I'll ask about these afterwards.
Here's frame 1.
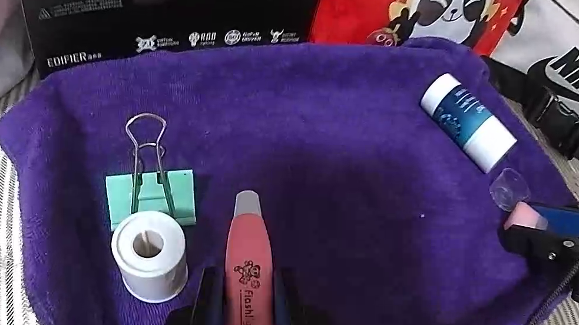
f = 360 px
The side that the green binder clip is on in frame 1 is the left.
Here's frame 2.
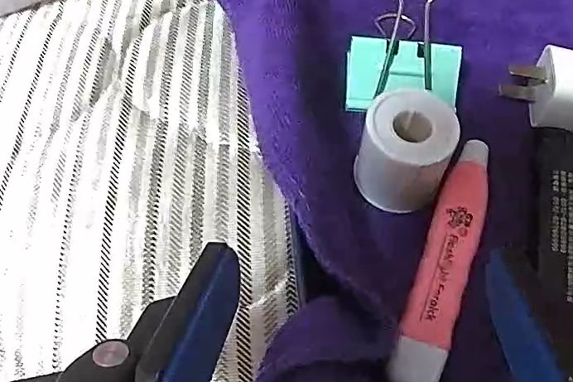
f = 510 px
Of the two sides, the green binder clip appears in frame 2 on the right.
